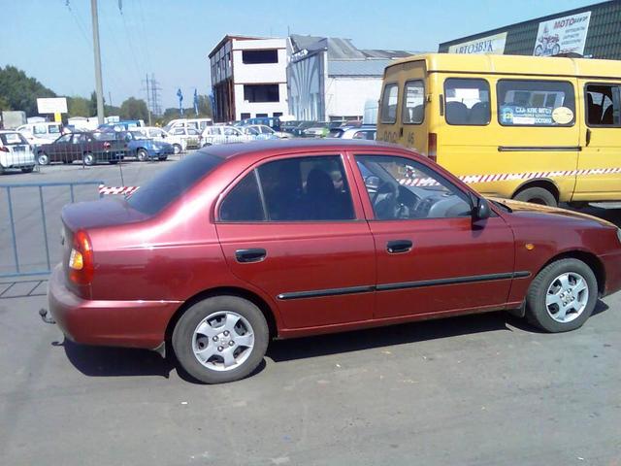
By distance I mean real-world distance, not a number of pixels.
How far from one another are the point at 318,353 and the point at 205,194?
156 centimetres

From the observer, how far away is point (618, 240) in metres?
5.17

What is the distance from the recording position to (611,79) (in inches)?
333

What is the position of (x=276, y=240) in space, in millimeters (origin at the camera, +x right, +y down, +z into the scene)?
(-232, 49, 4125)

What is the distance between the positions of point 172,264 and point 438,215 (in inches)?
79.4

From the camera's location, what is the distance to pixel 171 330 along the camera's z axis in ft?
13.6

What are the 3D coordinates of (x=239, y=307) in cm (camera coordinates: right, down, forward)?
(-48, 50, 413)

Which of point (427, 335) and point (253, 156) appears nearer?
point (253, 156)

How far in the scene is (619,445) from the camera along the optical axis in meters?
3.40

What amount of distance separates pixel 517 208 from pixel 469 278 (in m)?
0.93

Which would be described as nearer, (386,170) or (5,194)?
(386,170)

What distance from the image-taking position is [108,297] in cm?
389

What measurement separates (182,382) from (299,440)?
1110mm

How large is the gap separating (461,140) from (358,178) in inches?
158

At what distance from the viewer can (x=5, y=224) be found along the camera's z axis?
10.9m

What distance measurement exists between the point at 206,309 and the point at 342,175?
1.36 metres

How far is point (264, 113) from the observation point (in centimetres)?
6894

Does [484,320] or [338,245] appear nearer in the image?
[338,245]

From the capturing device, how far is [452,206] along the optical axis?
4.71m

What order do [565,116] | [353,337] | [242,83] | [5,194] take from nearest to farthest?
1. [353,337]
2. [565,116]
3. [5,194]
4. [242,83]

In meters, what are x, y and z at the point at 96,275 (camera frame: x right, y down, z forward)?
(-1.34, 0.27, 3.84)

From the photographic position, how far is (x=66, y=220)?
433 centimetres

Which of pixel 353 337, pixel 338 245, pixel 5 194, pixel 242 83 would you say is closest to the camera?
pixel 338 245
